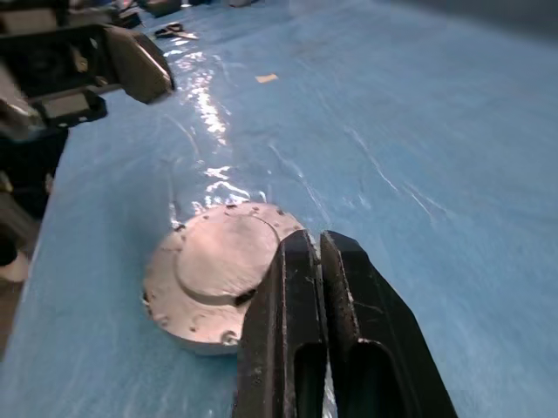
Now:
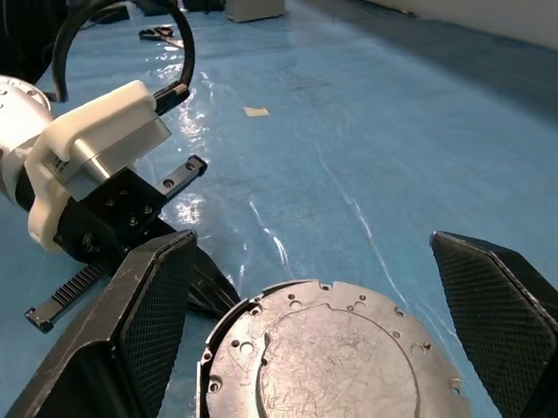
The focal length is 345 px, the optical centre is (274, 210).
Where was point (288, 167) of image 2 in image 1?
[297, 114]
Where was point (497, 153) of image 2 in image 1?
[478, 71]
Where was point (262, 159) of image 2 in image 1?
[275, 112]
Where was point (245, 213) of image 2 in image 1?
[266, 152]
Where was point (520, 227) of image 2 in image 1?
[492, 123]
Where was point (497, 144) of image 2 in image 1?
[479, 64]
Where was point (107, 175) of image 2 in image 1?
moved
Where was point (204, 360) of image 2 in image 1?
moved
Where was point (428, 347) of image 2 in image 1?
moved
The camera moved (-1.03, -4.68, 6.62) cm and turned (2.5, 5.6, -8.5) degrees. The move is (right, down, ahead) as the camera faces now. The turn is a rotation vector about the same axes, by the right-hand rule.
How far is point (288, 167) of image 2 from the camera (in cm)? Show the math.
Same point in image 1: (297, 114)
Lens distortion: small
With the camera's turn undone = (297, 114) rotated by (-2.5, -5.6, 8.5) degrees = (276, 132)
Parallax in y = 132 - 167 = -35 px
Pixels from centre = 132 - 210 = -78 px
Depth = (focal length · move down - pixels from centre · move ahead) / parallax = (345 · (-4.68) - (-78) · 6.62) / (-35) = (-1614.6 - (-516.36)) / (-35) = -1098.24 / (-35) = 31.4 cm
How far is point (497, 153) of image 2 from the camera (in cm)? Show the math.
Same point in image 1: (478, 71)
Lens distortion: small
With the camera's turn undone = (478, 71) rotated by (-2.5, -5.6, 8.5) degrees = (448, 122)
Parallax in x = 448 - 497 = -49 px
Pixels from centre = 448 - 274 = 174 px
Depth = (focal length · move right - pixels from centre · move ahead) / parallax = (345 · (-1.03) - 174 · 6.62) / (-49) = (-355.35 - 1151.88) / (-49) = -1507.23 / (-49) = 30.8 cm
